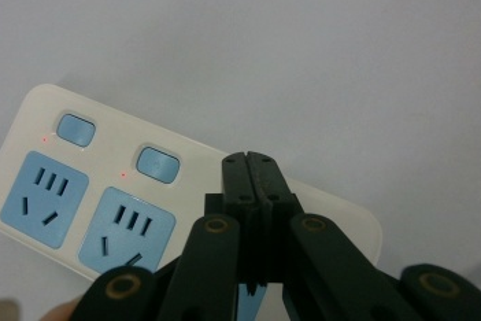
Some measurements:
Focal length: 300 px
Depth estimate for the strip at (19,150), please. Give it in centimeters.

Approx. 13.7 cm

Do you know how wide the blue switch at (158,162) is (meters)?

Approx. 0.012 m

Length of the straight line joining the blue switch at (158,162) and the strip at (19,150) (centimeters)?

Approx. 6.8 cm

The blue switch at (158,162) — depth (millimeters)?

Approx. 127 mm

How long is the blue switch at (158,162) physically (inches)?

Approx. 0.7 in

